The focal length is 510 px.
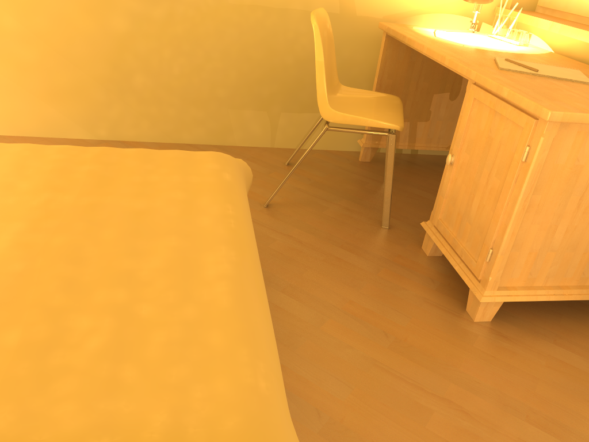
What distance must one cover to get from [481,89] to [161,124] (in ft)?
5.42

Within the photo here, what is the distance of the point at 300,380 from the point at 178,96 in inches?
68.7

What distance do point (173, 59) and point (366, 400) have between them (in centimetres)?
190

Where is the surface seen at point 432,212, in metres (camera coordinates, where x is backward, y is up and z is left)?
(-1.97, 0.03, -0.53)

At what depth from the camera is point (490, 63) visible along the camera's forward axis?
5.99 feet

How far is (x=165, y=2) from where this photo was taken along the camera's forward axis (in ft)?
7.81

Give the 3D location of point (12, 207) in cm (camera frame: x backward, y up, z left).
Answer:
(-116, 3, 64)

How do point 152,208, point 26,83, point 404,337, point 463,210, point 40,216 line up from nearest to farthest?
point 40,216, point 152,208, point 404,337, point 463,210, point 26,83

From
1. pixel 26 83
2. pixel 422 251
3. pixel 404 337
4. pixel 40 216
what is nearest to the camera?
pixel 40 216

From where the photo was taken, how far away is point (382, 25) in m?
2.44

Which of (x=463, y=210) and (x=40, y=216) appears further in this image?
(x=463, y=210)

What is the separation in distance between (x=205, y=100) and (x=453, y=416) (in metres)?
1.95

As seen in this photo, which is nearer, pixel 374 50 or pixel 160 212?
pixel 160 212

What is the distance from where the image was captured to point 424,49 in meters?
2.01

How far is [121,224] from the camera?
1.14m

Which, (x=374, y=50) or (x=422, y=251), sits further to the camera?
(x=374, y=50)

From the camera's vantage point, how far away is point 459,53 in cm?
193

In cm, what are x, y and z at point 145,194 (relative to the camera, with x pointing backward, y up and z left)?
(-128, 7, 38)

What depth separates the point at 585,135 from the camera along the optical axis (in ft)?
4.64

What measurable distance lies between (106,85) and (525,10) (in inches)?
85.5

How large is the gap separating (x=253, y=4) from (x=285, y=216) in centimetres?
107

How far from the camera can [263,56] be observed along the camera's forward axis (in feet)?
8.48

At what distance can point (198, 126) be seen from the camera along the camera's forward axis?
2.71m
